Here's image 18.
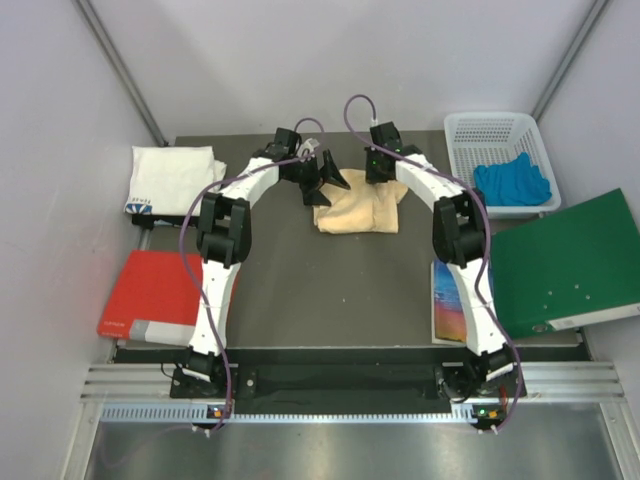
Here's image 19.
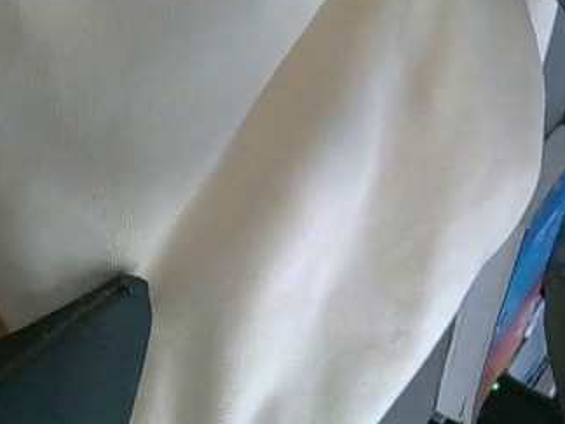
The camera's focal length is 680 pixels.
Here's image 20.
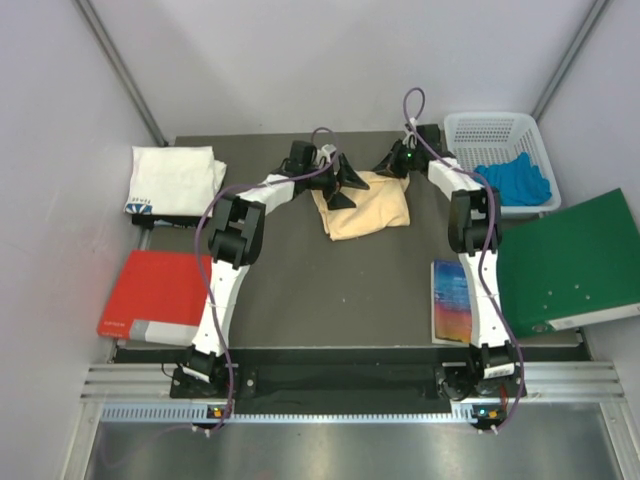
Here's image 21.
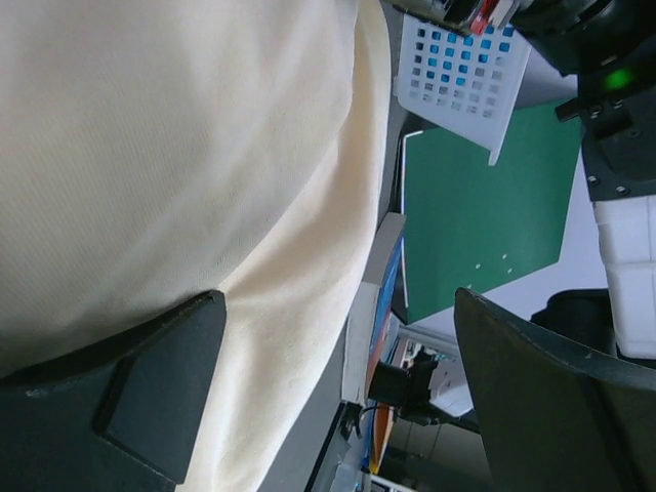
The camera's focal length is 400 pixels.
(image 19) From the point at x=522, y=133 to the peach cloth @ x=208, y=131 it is 117 millimetres.
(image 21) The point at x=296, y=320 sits 181 millimetres from the camera.
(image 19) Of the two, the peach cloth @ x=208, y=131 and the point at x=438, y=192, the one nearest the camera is the peach cloth @ x=208, y=131.
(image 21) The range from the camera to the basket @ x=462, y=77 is 334 millimetres.
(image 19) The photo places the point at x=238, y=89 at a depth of 136 millimetres.
